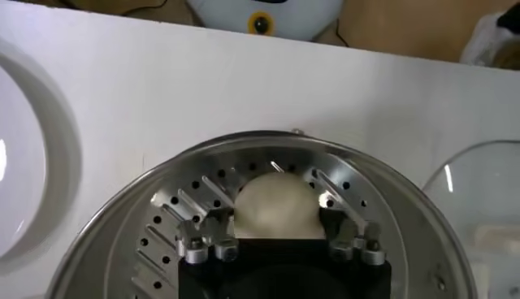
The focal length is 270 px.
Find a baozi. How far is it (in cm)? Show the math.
Position in the image: (275, 205)
Edges: (235, 205), (318, 205)
Span in the image = 318 − 235 = 83 px
Physical span ≈ 7.2 cm
Depth = focal length × physical span / span in the image = 270 × 7.2 / 83 = 23.4 cm
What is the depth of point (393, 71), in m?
0.401
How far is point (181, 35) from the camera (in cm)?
36.5
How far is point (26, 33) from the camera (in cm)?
34.4
